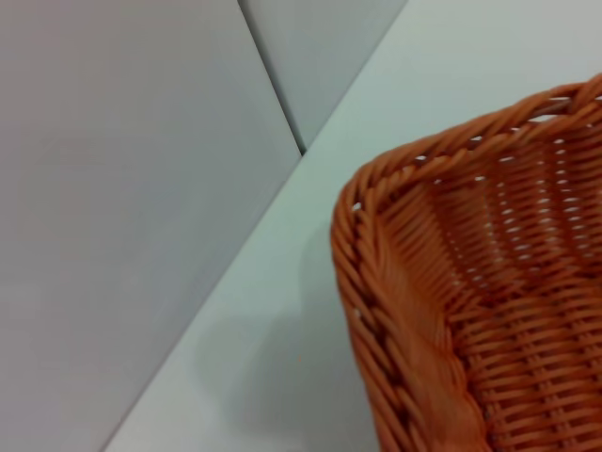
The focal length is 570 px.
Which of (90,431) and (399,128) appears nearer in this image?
(90,431)

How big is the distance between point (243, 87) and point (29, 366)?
14.1 cm

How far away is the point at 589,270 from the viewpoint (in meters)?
0.26

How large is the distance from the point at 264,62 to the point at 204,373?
0.16m

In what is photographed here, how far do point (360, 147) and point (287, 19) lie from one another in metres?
0.10

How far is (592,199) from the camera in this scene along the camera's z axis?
246 millimetres

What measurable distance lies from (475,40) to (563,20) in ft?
0.16

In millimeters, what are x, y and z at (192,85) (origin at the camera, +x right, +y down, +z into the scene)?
(-39, -55, 222)

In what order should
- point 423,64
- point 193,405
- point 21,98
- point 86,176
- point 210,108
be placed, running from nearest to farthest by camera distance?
point 21,98 → point 86,176 → point 210,108 → point 193,405 → point 423,64

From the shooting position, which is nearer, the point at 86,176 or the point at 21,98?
the point at 21,98

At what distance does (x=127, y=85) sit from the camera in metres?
0.19

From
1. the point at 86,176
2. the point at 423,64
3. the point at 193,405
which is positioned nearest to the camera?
the point at 86,176

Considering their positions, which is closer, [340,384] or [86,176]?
[86,176]

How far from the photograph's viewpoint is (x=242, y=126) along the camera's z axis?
26.5cm

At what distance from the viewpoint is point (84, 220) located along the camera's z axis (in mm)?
204

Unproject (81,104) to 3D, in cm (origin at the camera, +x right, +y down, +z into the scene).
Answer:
(-6.6, -3.9, 18.0)

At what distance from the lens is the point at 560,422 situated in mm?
239

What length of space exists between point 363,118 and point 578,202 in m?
0.13

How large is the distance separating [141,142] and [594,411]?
211 mm

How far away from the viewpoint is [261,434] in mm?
276

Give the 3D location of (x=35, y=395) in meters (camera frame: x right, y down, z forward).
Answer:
(-0.101, 0.065, 0.226)

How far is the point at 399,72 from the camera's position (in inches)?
13.57

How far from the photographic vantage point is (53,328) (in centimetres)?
21.6
